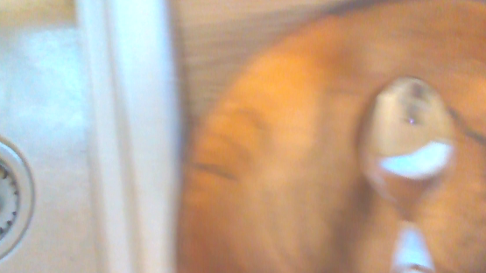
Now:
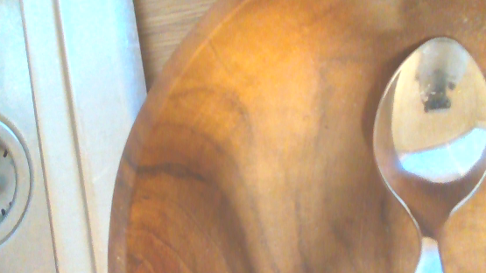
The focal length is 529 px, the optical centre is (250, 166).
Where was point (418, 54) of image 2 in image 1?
[394, 89]
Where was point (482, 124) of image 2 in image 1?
[440, 138]
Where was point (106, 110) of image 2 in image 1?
[152, 128]
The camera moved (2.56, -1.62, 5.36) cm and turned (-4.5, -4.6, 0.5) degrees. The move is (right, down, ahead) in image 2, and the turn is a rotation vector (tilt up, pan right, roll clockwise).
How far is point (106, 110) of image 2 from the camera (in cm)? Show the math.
Same point in image 1: (152, 128)
Lens distortion: small
With the camera's turn undone = (152, 128) rotated by (4.5, 4.6, -0.5) degrees = (194, 87)
Shift in x = 194 − 106 = 88 px
Pixels from centre = 194 − 250 = -56 px
Depth = (focal length × move right − pixels from centre × move ahead) ÷ shift = (529 × 2.56 − (-56) × 5.36) ÷ 88 = (1354.24 − (-300.16)) ÷ 88 = 1654.4 ÷ 88 = 18.8 cm
